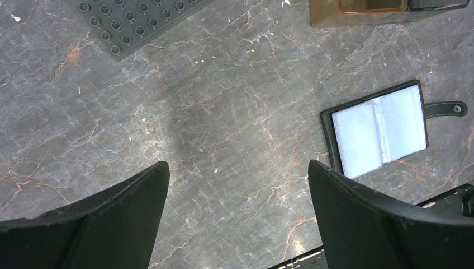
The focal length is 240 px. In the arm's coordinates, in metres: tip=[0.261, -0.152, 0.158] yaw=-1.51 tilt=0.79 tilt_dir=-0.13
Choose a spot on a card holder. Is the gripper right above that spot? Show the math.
Card holder: pixel (374, 127)
Where the gripper would land: (215, 137)
Error right in the image ≈ 0.215 m
Error up in the image ≈ 0.008 m
Image right, in the arm's axes = (cos(yaw), sin(yaw)) = (cos(-1.51), sin(-1.51)) = (0.061, -0.998)
Image up, in the arm's axes = (-sin(yaw), cos(yaw)) = (0.998, 0.061)
Move = error right × image right + error up × image up = 0.215 × (0.061, -0.998) + 0.008 × (0.998, 0.061) = (0.021, -0.214) m
Target = tip + move = (0.261, -0.152) + (0.021, -0.214) = (0.282, -0.366) m
Distance to move = √(0.021² + (-0.214)²) = 0.215 m
Lined up (within 0.02 m)? 0.215 ≥ 0.02, so no
